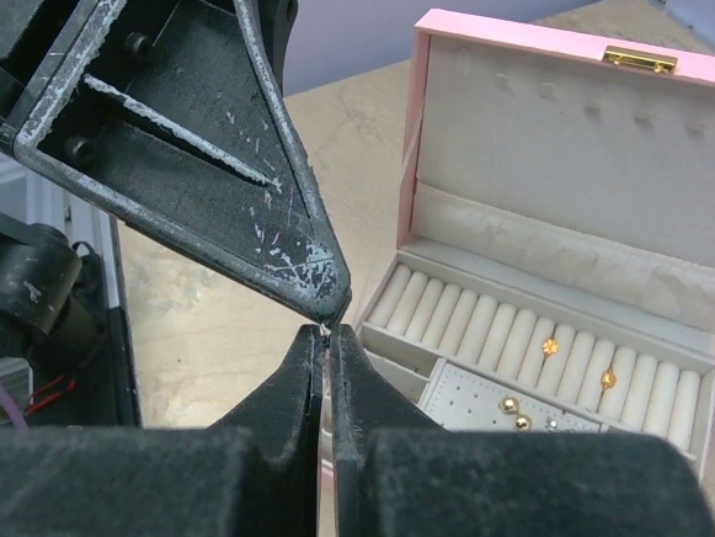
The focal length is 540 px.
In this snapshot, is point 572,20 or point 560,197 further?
point 572,20

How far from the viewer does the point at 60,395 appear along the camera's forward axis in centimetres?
43.8

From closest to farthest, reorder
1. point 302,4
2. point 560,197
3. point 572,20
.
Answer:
point 560,197 → point 302,4 → point 572,20

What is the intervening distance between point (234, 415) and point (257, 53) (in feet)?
0.295

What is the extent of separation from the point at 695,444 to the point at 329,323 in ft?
0.977

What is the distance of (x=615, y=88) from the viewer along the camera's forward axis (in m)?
0.279

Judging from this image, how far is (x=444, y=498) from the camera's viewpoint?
0.103 feet

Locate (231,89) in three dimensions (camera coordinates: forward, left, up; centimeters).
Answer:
(13.5, 3.2, 4.6)

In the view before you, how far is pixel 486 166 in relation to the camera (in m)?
0.354

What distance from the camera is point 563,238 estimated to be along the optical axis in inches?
14.15

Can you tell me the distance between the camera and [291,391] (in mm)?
94

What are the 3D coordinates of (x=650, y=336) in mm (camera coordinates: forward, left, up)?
(359, -193, -45)

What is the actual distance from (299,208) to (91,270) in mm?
456

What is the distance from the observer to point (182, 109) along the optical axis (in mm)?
135

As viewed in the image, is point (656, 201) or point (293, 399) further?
point (656, 201)

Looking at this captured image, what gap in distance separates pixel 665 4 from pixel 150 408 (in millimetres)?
780

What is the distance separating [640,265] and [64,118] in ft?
1.098

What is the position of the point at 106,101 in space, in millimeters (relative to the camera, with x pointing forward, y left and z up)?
(127, 61, 40)

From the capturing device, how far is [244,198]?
132 millimetres

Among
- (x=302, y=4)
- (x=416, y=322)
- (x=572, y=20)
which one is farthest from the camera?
(x=572, y=20)

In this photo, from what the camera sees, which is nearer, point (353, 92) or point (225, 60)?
point (225, 60)

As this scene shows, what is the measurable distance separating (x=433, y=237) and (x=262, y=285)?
0.994ft

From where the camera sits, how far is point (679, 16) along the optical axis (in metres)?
0.693
